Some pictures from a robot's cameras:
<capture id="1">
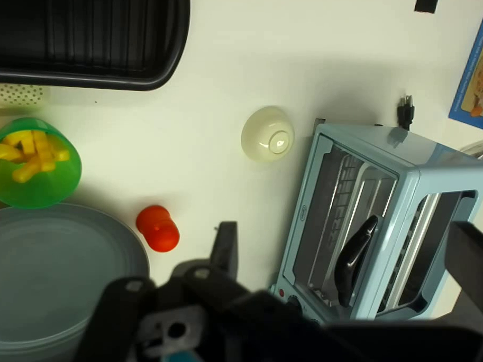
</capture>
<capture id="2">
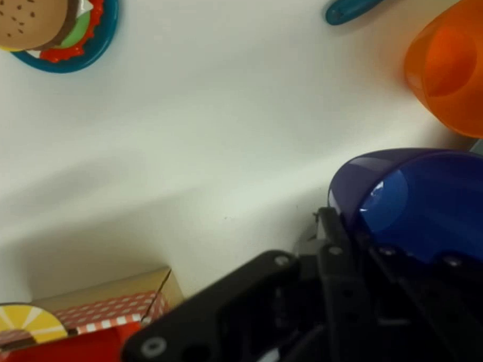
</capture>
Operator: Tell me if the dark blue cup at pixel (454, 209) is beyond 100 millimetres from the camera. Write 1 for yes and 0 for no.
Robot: 1
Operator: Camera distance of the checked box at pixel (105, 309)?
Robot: about 275 millimetres
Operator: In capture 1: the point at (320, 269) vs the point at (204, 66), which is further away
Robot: the point at (320, 269)
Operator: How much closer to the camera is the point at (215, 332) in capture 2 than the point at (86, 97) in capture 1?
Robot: 336 millimetres
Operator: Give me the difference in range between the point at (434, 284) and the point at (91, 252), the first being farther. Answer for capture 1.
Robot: about 92 millimetres
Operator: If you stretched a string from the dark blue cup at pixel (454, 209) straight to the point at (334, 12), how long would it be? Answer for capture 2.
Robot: about 151 millimetres
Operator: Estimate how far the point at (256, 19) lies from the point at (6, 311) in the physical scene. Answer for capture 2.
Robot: about 245 millimetres
